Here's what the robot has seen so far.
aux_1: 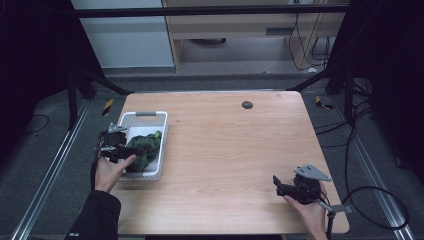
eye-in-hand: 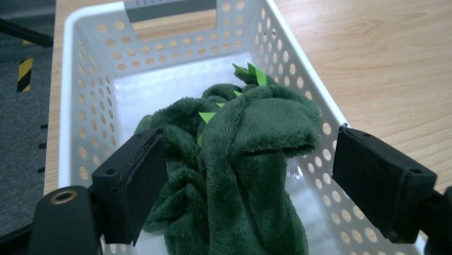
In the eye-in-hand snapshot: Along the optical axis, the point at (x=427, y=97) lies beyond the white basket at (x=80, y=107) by 0.09 m.
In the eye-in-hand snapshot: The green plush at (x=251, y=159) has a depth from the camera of 0.12 m.
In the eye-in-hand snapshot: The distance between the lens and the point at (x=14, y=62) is 1.04 m.
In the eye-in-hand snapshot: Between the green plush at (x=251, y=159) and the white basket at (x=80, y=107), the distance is 0.12 m.
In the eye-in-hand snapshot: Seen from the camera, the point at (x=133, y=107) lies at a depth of 0.23 m.
